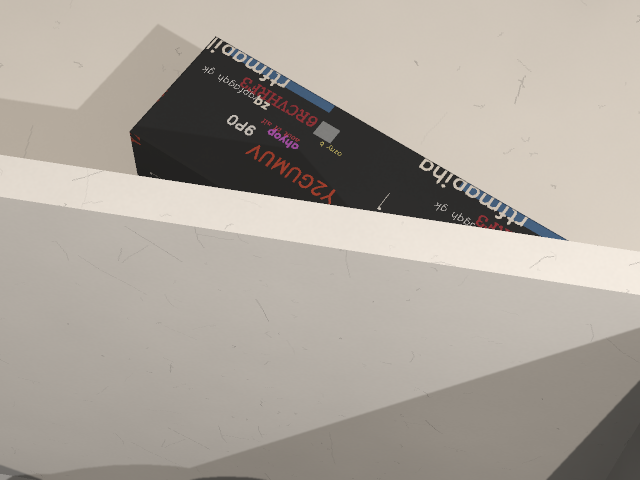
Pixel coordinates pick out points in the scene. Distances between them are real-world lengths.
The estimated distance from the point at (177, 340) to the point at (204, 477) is 3 inches.
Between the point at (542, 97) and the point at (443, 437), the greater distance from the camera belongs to the point at (542, 97).
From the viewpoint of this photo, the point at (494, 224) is 16 inches away.
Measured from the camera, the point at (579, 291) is 10 inches away.
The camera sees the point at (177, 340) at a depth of 12 inches.
